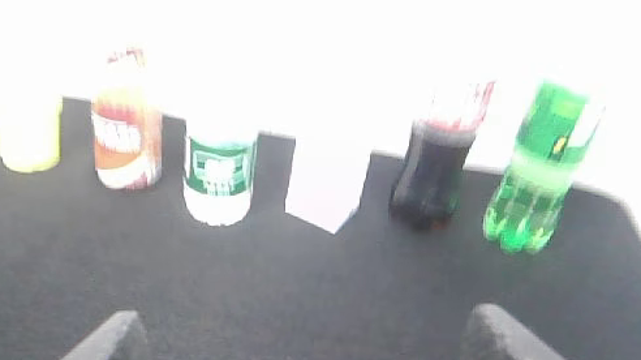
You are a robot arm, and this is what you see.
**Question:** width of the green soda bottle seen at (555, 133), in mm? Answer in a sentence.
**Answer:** To grasp the green soda bottle seen at (555, 133), the gripper must open about 52 mm.

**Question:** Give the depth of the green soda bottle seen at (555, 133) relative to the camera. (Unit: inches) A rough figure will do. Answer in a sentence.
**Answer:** Measured from the camera, the green soda bottle seen at (555, 133) is 21 in away.

